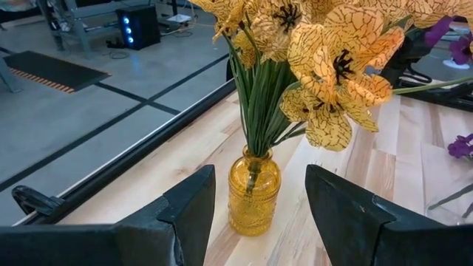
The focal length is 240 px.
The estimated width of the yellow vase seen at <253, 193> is 5.6 centimeters.
